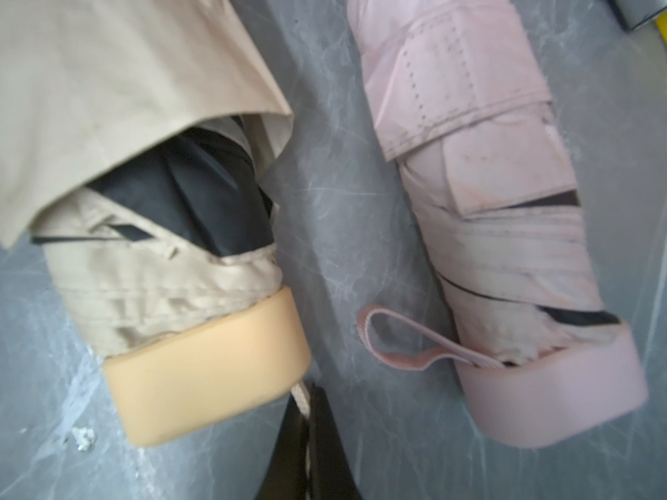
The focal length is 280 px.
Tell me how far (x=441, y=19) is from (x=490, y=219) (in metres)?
0.054

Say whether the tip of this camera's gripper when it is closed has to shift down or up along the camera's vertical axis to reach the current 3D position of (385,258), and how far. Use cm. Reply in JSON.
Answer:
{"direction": "up", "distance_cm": 4.6}

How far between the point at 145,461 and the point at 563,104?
21.6 cm

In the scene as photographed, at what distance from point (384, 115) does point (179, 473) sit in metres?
0.125

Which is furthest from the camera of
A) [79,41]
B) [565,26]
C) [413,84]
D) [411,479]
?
[565,26]

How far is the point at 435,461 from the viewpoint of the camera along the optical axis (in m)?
0.109

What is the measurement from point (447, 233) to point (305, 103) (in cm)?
7.0

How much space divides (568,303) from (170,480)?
13.3 cm

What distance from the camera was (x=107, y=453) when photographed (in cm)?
8.4

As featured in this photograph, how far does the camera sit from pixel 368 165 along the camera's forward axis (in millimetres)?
114

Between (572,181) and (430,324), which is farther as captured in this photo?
(430,324)

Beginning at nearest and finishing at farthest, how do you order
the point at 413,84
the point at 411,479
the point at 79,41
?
the point at 79,41
the point at 413,84
the point at 411,479

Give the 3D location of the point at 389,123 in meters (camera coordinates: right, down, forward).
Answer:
(0.016, -0.036, 0.086)

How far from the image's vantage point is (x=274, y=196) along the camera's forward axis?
104 millimetres

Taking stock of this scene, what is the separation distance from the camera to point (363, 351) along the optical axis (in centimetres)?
10.6

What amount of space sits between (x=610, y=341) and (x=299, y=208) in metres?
0.104

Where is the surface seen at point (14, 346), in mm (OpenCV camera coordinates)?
(-101, 29, 81)

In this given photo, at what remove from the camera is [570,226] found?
0.283ft

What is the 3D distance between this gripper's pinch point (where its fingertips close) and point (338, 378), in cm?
1.3

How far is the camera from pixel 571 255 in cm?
8.6

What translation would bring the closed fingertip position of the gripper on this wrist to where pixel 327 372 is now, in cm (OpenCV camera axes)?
(0.5, -0.8, 0.7)

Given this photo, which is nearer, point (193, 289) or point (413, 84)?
point (193, 289)

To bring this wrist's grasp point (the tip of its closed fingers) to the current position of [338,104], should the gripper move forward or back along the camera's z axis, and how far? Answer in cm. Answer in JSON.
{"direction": "forward", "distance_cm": 1.7}

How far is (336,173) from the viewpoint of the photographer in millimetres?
110

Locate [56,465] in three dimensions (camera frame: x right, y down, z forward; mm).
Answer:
(-86, 63, 81)

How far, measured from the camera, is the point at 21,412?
80mm

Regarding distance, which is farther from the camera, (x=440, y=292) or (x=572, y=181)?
(x=440, y=292)
